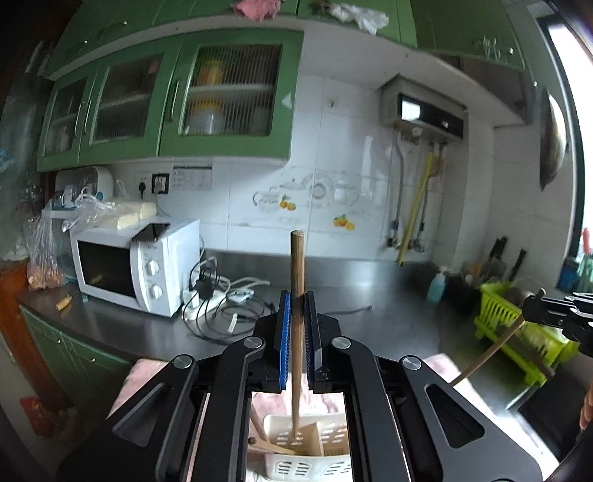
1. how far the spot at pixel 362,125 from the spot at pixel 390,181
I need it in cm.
roughly 26.8 cm
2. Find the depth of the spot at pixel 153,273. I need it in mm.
roughly 531 mm
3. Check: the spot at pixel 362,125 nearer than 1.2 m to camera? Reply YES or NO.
YES
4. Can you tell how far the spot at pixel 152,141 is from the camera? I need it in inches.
roughly 19.4 in
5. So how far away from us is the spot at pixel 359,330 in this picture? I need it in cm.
roughly 66.1 cm
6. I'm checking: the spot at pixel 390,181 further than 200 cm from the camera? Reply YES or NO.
NO
